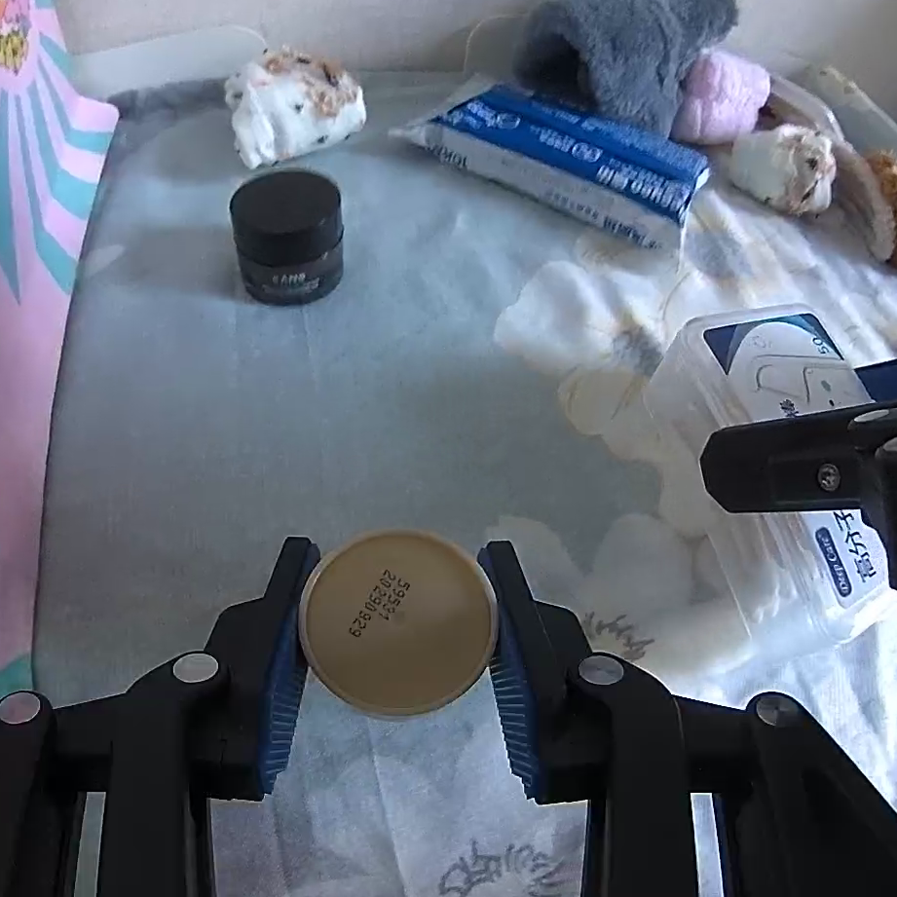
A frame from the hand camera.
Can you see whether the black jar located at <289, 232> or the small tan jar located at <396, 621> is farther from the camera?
black jar
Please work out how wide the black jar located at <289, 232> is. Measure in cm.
3.5
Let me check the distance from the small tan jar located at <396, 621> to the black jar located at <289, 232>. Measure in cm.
12.6
